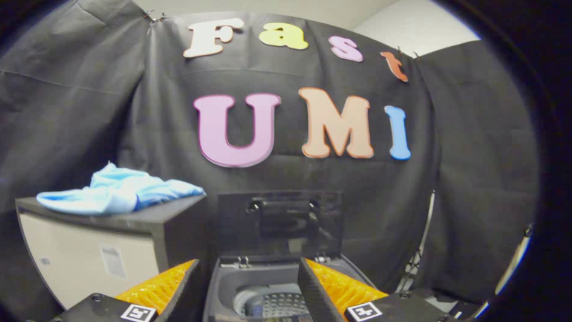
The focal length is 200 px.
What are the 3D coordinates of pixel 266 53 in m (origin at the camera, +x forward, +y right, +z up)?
(0.755, -0.062, 0.546)

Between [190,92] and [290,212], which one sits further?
[190,92]

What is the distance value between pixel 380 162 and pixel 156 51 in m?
1.215

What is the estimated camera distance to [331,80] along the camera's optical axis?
803mm

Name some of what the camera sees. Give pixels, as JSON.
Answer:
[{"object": "cabinet", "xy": [104, 257]}, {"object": "clothes", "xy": [119, 190]}, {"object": "drum", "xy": [274, 302]}]

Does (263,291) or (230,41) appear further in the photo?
(230,41)

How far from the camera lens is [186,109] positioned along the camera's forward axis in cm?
68.6

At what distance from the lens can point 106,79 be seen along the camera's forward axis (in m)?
0.558

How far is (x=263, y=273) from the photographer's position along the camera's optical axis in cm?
44.0

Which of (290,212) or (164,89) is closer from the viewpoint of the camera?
(290,212)

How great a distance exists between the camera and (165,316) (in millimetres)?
47

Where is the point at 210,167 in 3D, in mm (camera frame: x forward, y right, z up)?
(688, -274, -22)

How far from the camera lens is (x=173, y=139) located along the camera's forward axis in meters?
0.674

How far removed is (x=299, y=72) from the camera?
77.2 cm

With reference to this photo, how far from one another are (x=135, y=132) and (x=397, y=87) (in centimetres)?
132.0

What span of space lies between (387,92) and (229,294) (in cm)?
115.5

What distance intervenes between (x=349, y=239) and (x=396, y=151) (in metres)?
0.514

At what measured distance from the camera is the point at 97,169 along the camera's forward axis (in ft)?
1.812
